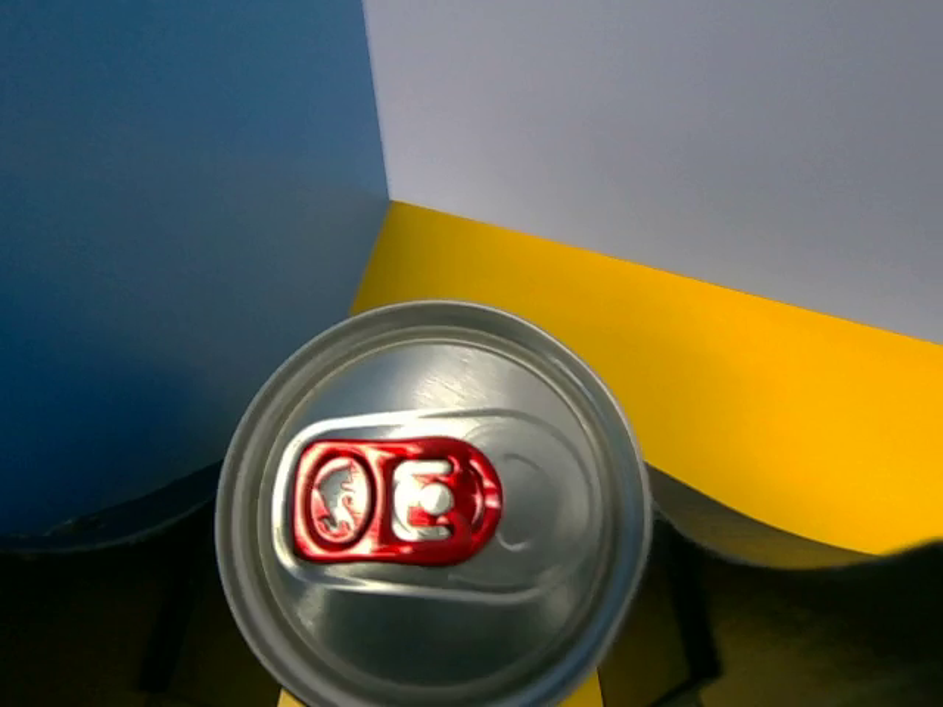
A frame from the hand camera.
Please report the distance between the fingertips and the can seen at (433, 507).
Answer: About 2.8 inches from the can seen at (433, 507).
Camera-to-yellow board seen at (800, 416) range?
Answer: The depth is 8.4 inches.
Am I to the right of the yellow board seen at (800, 416), meaning I should slide left?
Answer: no
